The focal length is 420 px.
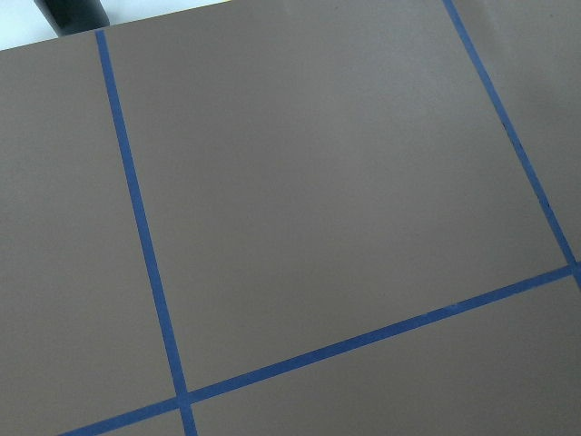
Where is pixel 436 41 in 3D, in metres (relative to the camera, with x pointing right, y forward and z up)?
(0.168, 0.489, 0.208)

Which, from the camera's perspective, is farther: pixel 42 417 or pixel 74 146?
pixel 74 146

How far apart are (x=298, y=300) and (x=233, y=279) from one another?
0.07m

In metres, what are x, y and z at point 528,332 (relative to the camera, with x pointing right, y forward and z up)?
(0.230, 0.407, -0.109)

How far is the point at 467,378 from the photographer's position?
39.3 cm

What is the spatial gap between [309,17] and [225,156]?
19.7cm

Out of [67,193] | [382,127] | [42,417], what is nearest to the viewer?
[42,417]

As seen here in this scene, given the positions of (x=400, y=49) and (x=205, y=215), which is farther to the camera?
(x=400, y=49)

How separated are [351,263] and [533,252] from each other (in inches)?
7.34

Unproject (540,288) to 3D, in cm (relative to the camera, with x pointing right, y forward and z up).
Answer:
(24.8, 41.9, -6.7)

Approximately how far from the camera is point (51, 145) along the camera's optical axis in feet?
1.41

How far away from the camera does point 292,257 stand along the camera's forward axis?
16.29 inches

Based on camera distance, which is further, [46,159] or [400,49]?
[400,49]

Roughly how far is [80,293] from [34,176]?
0.13m

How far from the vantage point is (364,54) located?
0.48 m

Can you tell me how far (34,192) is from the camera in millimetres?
417

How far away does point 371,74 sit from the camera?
0.47 m

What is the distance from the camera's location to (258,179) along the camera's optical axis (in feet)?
1.42

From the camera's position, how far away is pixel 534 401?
1.281ft

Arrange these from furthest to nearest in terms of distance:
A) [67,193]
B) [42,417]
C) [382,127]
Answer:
[382,127], [67,193], [42,417]

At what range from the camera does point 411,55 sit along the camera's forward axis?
1.581 ft

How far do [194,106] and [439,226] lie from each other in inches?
11.22

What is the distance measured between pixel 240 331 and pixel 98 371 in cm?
13.0
